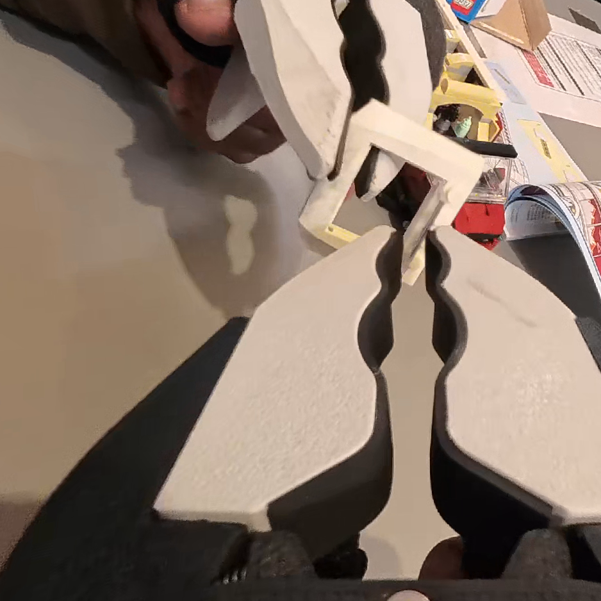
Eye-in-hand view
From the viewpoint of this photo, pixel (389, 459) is 8 centimetres away.
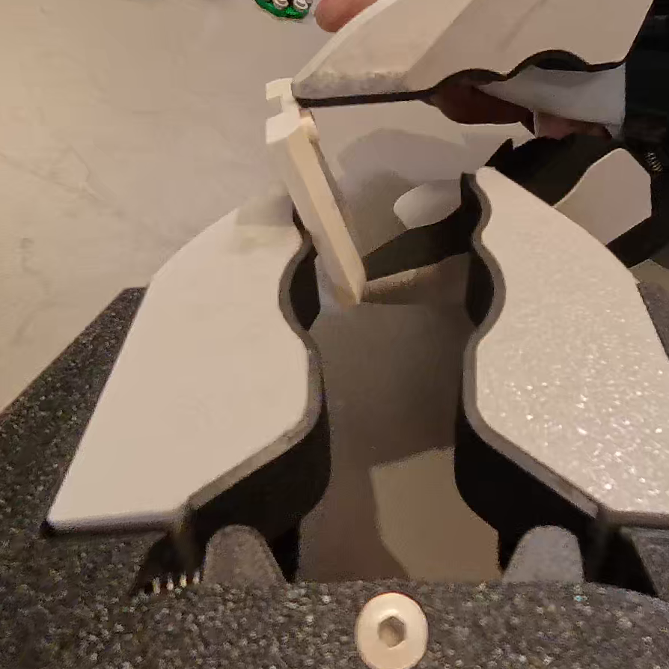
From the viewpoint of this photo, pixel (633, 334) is 8 centimetres away.
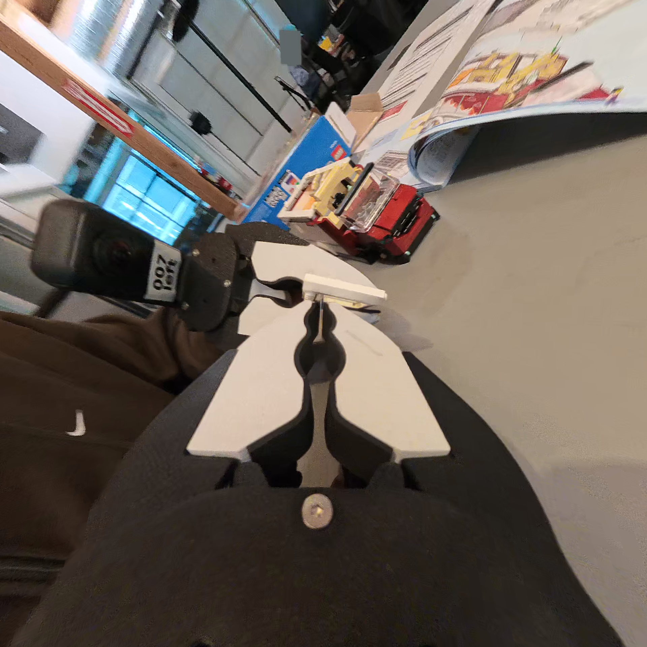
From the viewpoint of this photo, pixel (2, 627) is 16 centimetres away.
